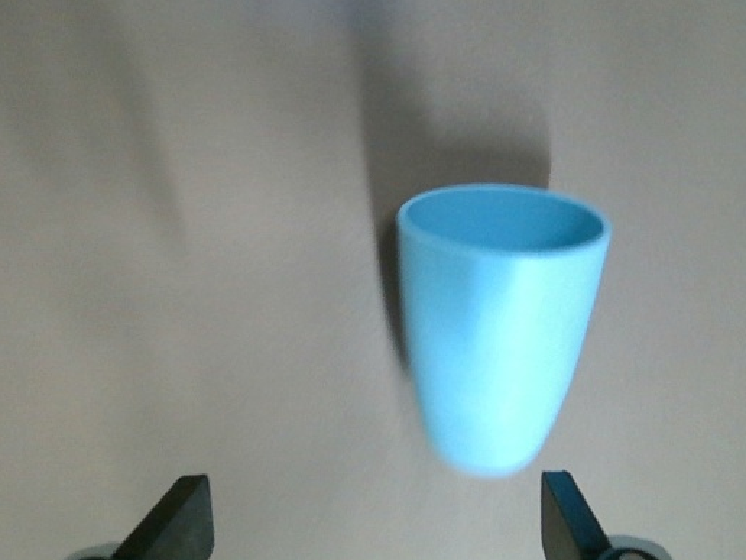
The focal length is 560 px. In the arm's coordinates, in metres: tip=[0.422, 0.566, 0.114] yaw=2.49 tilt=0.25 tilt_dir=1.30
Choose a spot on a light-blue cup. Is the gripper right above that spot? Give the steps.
Light-blue cup: at (502, 261)
Spot straight below the gripper: (367, 324)
Error right in the image ~ 0.044 m
Error up in the image ~ 0.055 m
Image right, in the arm's axes = (cos(yaw), sin(yaw)) = (cos(2.49), sin(2.49)) = (-0.795, 0.606)
Image up, in the arm's axes = (-sin(yaw), cos(yaw)) = (-0.606, -0.795)
Move = error right * image right + error up * image up = 0.044 * (-0.795, 0.606) + 0.055 * (-0.606, -0.795) = (-0.068, -0.017) m
Target = tip + move = (0.422, 0.566) + (-0.068, -0.017) = (0.354, 0.549) m
Length of the move = sqrt((-0.068)**2 + (-0.017)**2) = 0.070 m
Lined up (within 0.02 m)? 0.070 >= 0.02, so no
